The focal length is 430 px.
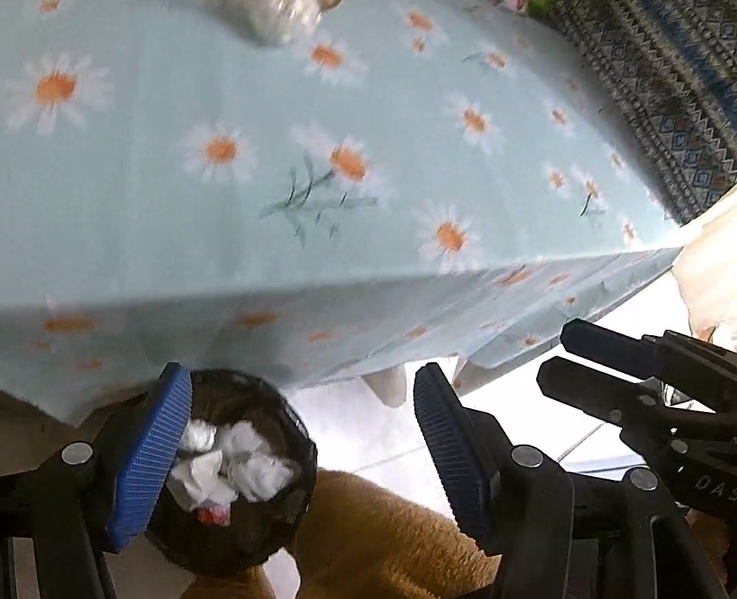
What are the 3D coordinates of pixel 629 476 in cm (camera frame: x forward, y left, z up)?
(7.6, -5.9, -3.9)

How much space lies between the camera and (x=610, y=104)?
0.604 metres

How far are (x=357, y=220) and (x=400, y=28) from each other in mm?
233

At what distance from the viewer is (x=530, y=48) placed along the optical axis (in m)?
0.497

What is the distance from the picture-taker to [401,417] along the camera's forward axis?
1223 millimetres

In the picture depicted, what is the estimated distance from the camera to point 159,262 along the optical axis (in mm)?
167

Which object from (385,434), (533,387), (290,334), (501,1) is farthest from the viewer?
(533,387)

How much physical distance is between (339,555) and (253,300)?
0.327 meters

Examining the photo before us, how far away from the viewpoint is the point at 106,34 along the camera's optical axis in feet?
0.608

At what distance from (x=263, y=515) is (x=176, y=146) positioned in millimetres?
474

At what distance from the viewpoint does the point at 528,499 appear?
6.9 centimetres

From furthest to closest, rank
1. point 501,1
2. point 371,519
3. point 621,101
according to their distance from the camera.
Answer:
1. point 621,101
2. point 501,1
3. point 371,519

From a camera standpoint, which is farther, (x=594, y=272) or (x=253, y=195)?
(x=594, y=272)

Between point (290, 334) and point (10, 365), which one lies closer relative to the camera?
point (10, 365)

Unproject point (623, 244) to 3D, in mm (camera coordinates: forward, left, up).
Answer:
(403, -279, 52)

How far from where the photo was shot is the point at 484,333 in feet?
2.060

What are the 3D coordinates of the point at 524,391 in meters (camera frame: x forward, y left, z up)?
(1.506, -0.586, -0.347)

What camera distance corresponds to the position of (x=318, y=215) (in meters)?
0.216

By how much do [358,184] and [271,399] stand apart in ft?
1.145

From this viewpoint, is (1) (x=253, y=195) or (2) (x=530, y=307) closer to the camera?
(1) (x=253, y=195)

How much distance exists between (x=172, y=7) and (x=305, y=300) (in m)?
0.219

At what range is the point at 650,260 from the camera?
1.731ft

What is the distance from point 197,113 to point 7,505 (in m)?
0.205
